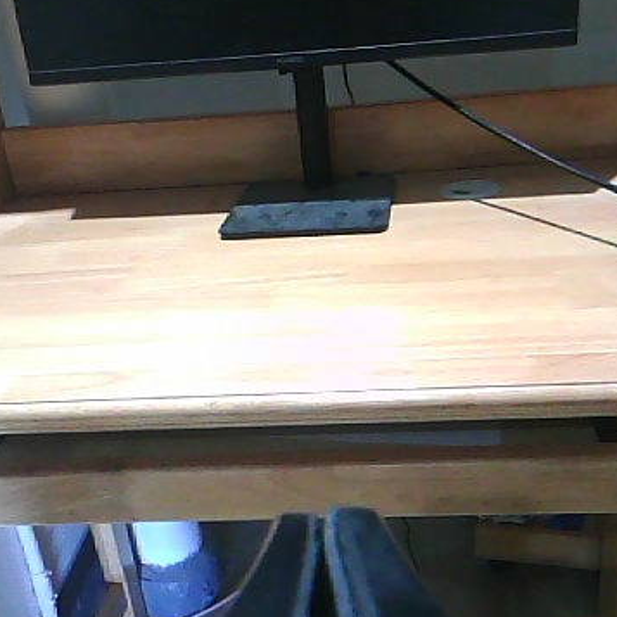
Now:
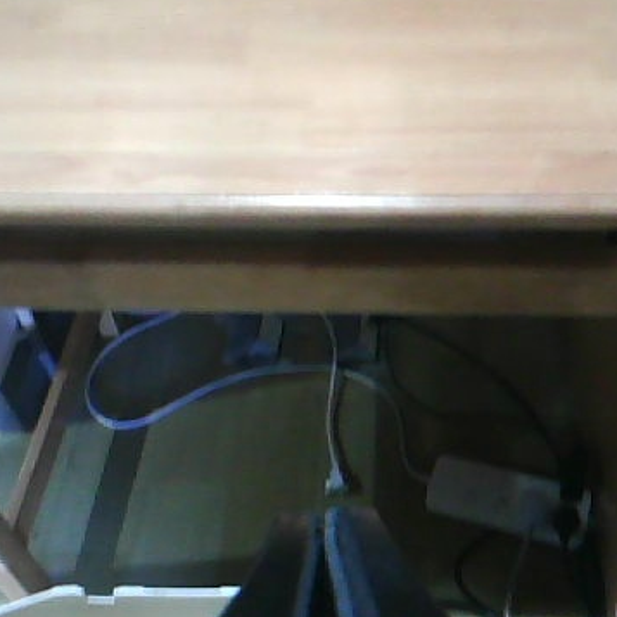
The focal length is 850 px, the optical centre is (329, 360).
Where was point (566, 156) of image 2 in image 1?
[547, 357]
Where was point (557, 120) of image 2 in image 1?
[537, 334]
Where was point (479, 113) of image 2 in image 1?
[470, 333]
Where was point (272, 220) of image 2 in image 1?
[291, 414]
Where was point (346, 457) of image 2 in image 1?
out of view
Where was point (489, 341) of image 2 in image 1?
out of view
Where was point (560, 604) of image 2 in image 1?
out of view
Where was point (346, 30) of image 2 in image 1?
[355, 288]
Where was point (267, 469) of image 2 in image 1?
out of view
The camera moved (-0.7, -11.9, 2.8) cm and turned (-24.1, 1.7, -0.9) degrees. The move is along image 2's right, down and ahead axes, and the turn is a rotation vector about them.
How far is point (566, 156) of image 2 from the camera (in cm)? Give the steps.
In image 1: (547, 357)
Lens distortion: small
With the camera's turn undone = (547, 357) rotated by (24.1, -1.7, 0.9) degrees = (542, -19)
Disparity in y = -19 - 156 = -175 px
Pixels from centre = -19 - 360 = -379 px
Depth = (focal length * move down - pixels from centre * move ahead) / disparity = (850 * (-11.9) - (-379) * 2.8) / (-175) = (-10115 - (-1061.2)) / (-175) = -9053.8 / (-175) = 51.7 cm
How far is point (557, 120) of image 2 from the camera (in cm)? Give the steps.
In image 1: (537, 334)
Lens distortion: small
With the camera's turn undone = (537, 334) rotated by (24.1, -1.7, 0.9) degrees = (535, -47)
Disparity in y = -47 - 120 = -167 px
Pixels from centre = -47 - 360 = -407 px
Depth = (focal length * move down - pixels from centre * move ahead) / disparity = (850 * (-11.9) - (-407) * 2.8) / (-167) = (-10115 - (-1139.6)) / (-167) = -8975.4 / (-167) = 53.7 cm
